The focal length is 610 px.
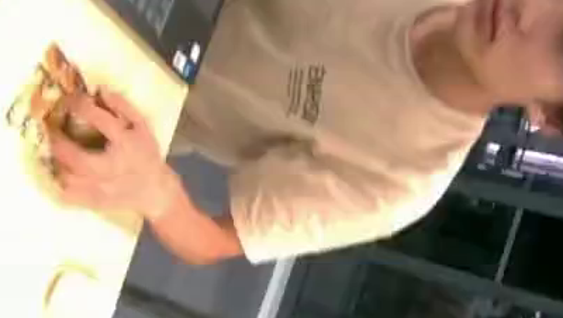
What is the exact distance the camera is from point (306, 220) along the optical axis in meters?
0.776

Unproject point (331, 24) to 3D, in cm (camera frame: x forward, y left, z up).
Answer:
(79.1, -5.6, 16.2)

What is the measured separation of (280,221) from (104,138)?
27.9 cm

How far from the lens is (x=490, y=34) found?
649 mm

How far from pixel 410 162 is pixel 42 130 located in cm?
44.7

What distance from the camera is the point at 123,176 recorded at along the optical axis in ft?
1.905

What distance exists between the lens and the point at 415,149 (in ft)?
2.542

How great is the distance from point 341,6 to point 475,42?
187 mm

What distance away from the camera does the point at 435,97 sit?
2.480ft

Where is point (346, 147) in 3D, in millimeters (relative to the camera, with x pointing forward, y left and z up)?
(784, -76, 13)

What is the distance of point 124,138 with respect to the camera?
568 millimetres

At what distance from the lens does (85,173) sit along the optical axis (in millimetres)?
546

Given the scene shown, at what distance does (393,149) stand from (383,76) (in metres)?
0.088

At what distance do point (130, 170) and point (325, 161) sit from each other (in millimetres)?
286

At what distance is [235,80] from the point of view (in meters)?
0.818

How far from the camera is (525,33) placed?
0.623 m

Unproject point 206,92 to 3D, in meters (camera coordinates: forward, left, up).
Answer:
(0.827, 0.103, 0.089)
